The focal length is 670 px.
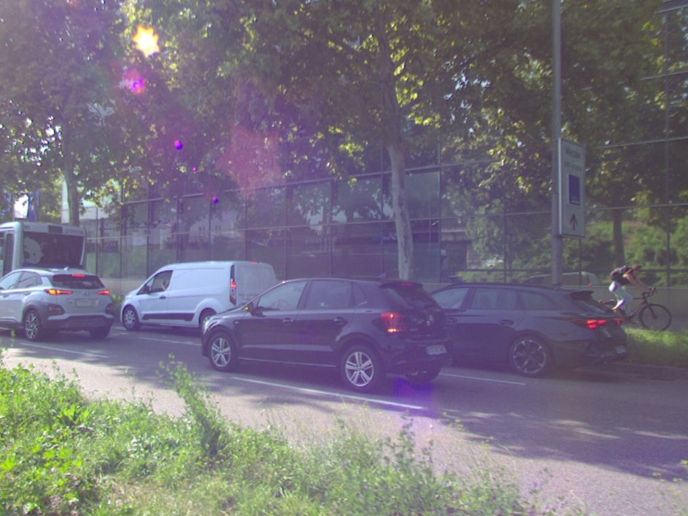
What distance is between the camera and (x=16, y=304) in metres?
13.7

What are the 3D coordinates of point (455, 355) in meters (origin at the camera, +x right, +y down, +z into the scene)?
(1.34, 1.17, 8.62)

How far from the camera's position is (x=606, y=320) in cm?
1044

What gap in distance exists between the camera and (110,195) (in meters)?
29.6

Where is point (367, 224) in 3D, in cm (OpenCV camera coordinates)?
(93, -135, 2851)

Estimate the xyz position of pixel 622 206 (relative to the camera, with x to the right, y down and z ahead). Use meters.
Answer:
(8.69, -1.58, 22.75)

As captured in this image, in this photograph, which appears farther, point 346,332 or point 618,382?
point 618,382

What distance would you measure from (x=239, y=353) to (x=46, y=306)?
18.6 ft

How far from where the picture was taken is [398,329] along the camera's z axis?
818 cm

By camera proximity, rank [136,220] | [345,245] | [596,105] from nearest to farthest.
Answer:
[596,105], [345,245], [136,220]

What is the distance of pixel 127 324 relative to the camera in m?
17.0

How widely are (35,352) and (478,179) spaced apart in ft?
83.8

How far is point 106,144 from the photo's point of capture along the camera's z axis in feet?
74.4

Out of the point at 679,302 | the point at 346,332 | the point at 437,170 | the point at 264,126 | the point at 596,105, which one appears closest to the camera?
the point at 346,332

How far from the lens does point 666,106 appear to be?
22.2 m

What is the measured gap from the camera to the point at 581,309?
10591 millimetres

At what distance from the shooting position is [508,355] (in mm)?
10985

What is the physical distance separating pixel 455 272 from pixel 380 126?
1130 cm

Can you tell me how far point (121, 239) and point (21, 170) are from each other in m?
10.5

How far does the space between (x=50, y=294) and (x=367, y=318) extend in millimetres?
7764

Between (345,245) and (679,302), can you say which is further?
(345,245)

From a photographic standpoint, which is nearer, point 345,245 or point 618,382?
point 618,382

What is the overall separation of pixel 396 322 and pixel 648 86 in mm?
12136
